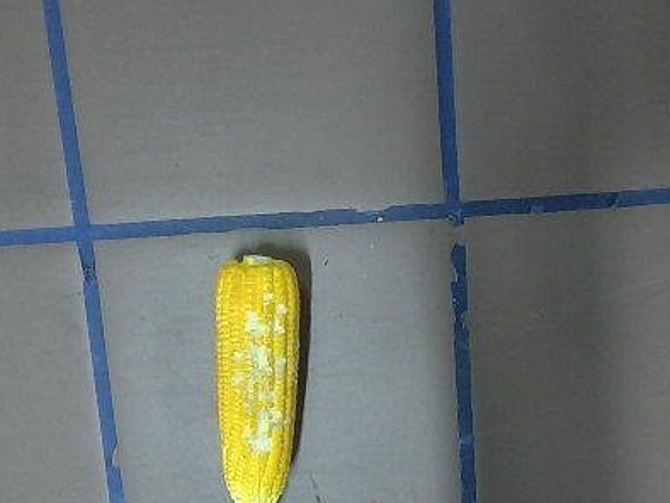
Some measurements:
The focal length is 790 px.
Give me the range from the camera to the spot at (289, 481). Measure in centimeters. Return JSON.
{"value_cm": 53.5}

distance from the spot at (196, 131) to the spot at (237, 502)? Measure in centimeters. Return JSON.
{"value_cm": 23.7}

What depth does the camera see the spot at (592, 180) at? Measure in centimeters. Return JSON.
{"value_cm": 49.2}

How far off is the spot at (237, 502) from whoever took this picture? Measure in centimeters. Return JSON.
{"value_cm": 50.3}

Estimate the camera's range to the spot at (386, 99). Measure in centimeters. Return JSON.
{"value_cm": 49.4}

